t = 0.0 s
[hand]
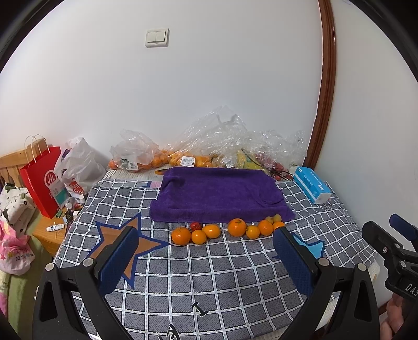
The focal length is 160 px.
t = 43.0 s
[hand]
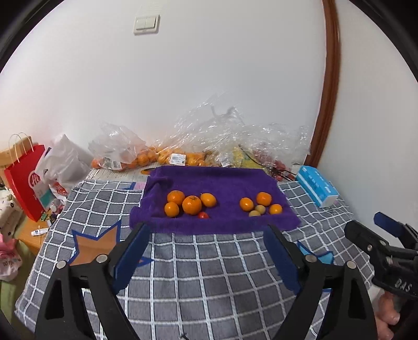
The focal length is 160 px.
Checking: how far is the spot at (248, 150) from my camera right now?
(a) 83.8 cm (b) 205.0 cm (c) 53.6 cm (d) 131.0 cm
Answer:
(c) 53.6 cm
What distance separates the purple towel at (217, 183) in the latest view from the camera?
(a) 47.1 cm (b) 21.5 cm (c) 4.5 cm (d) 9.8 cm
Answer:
(a) 47.1 cm
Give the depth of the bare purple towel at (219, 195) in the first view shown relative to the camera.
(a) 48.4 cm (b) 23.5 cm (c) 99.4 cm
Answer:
(a) 48.4 cm
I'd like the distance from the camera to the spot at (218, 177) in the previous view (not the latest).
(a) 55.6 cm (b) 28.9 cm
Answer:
(a) 55.6 cm
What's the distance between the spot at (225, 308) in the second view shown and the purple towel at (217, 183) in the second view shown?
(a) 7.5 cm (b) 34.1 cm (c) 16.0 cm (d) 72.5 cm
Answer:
(b) 34.1 cm
